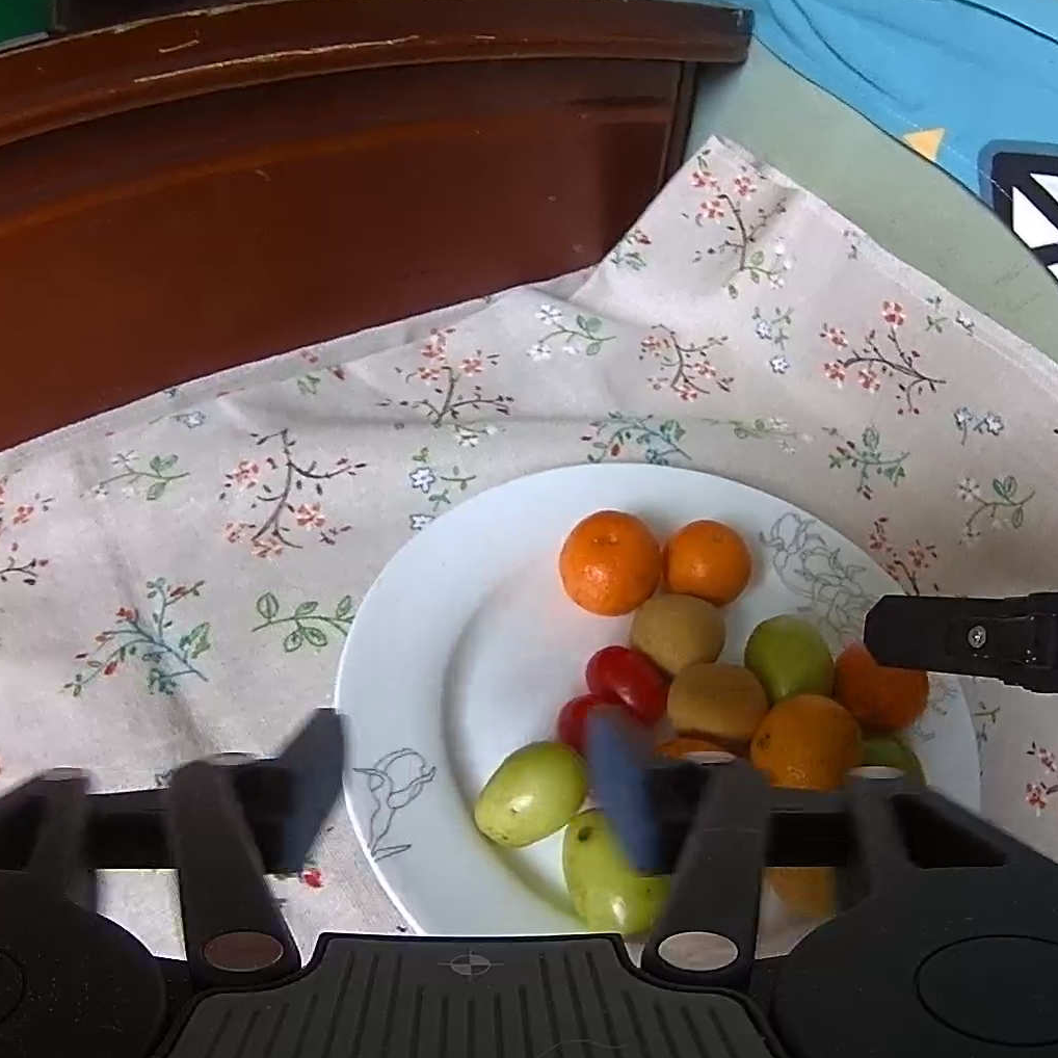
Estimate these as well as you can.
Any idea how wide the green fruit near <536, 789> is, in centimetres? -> 3.1 centimetres.
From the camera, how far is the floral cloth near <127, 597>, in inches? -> 9.6 inches.
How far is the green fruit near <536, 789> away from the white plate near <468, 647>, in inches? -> 2.4 inches.
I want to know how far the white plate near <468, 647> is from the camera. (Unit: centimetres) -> 23.5 centimetres.
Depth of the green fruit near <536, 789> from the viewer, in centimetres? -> 18.3 centimetres.
